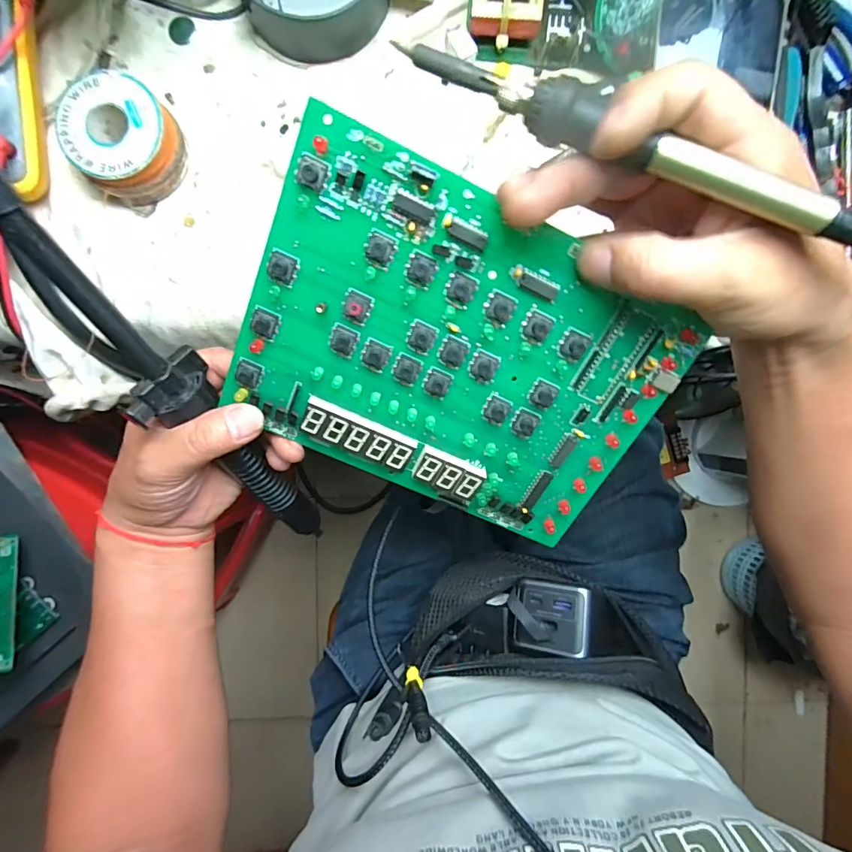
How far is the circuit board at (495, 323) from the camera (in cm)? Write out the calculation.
Edges: (284, 178), (678, 386)
Actual span ≈ 23.2 cm
Apparent span = √((678 − 284)² + (386 − 178)²) = 446 px
Focal length ≈ 450 px
Depth = focal length × actual span / apparent span = 450 × 23.2 / 446 = 23.4 cm
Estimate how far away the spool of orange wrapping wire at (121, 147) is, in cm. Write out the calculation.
Edges: (69, 86), (174, 190)
Actual span ≈ 9.9 cm
Apparent span = √((174 − 69)² + (190 − 86)²) = 148 px
Depth = focal length × actual span / apparent span = 450 × 9.9 / 148 = 30.1 cm
